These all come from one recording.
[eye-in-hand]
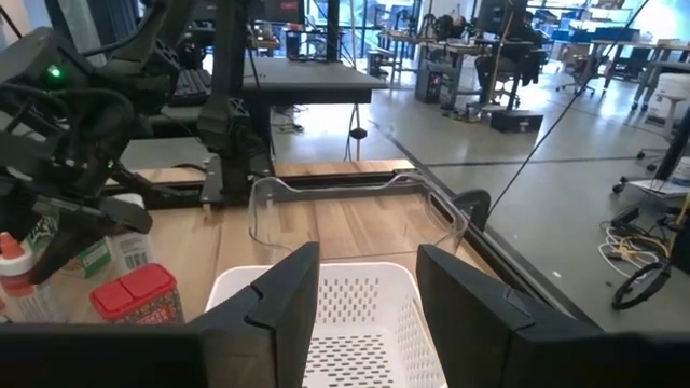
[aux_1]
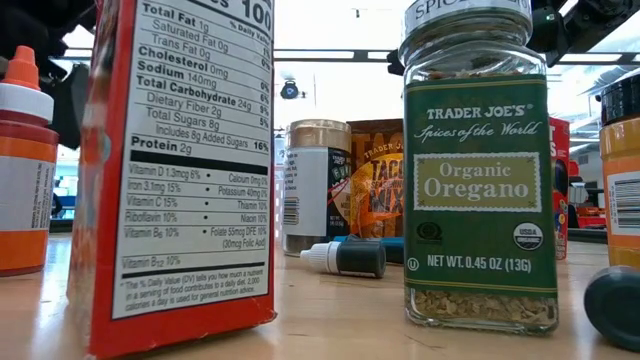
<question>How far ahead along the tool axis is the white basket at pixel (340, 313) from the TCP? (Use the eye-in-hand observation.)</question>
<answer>22.4 centimetres or so.</answer>
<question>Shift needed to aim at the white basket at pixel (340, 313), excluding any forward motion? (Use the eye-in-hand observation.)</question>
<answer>That's 1.3 centimetres left and 20.5 centimetres down.</answer>
